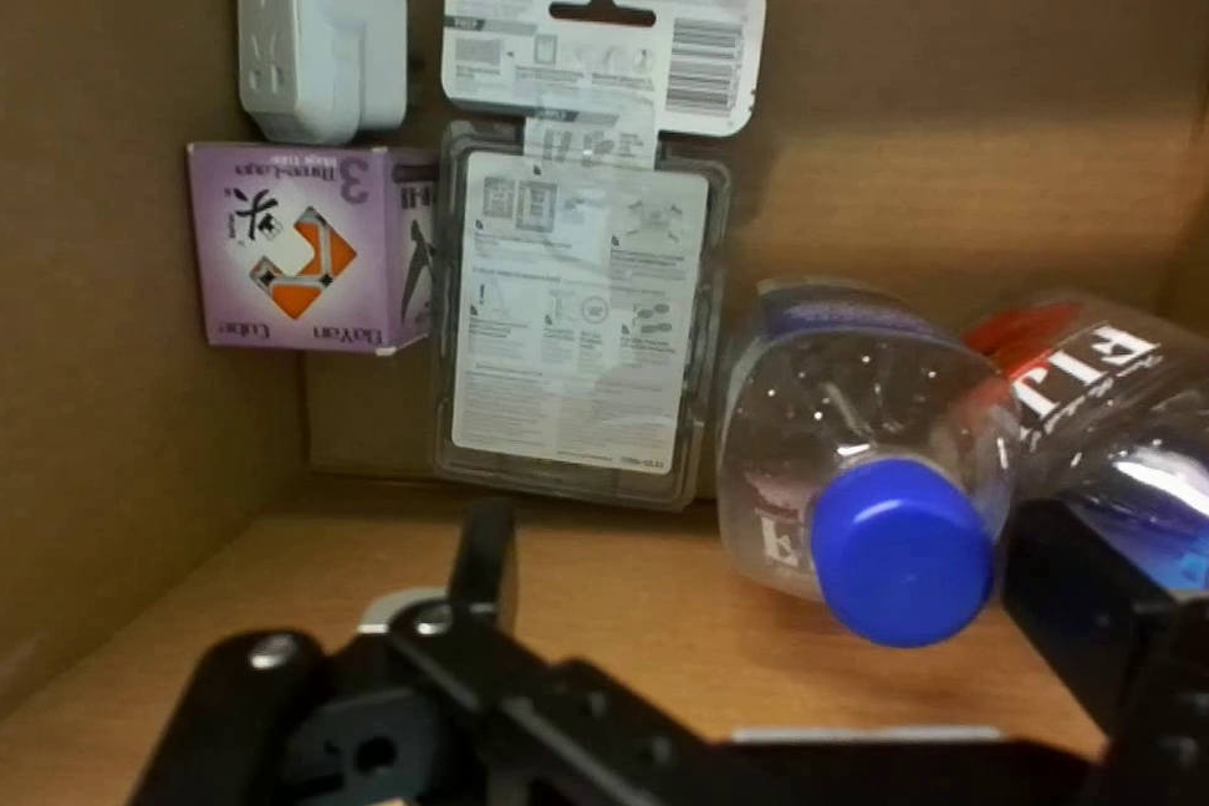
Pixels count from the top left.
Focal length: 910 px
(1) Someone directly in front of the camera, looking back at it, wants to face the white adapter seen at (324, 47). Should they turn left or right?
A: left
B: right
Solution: B
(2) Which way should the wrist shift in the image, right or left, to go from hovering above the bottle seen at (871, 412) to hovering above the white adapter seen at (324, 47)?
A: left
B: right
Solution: A
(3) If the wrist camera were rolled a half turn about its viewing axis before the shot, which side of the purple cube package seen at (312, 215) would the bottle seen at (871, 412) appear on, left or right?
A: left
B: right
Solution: A
